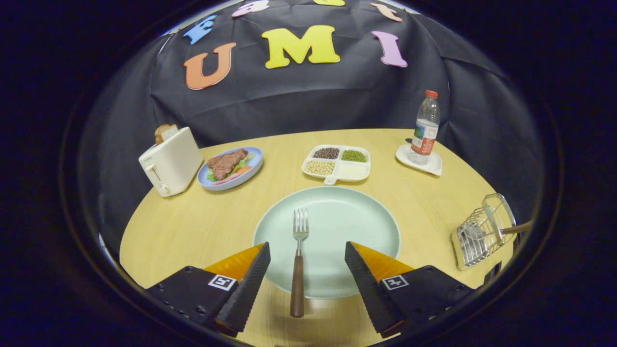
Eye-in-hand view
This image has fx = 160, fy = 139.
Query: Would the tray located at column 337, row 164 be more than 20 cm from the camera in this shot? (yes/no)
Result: yes
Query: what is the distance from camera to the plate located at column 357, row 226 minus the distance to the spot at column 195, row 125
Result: roughly -38.7 cm
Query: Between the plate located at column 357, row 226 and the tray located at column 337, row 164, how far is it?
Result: roughly 19.2 cm
